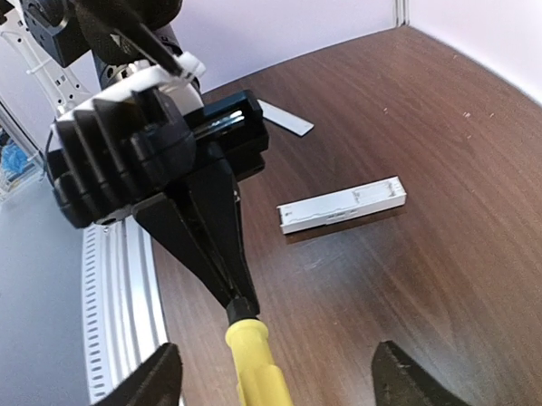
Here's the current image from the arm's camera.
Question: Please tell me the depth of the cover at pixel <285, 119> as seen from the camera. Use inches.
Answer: 19.6 in

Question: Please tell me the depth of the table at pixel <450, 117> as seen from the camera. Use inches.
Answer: 16.7 in

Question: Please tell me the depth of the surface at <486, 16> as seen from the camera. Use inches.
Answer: 17.2 in

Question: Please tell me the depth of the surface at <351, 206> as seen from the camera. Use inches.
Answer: 13.6 in

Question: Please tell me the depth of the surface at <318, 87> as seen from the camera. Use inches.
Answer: 21.3 in

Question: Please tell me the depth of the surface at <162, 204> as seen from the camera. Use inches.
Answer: 5.2 in

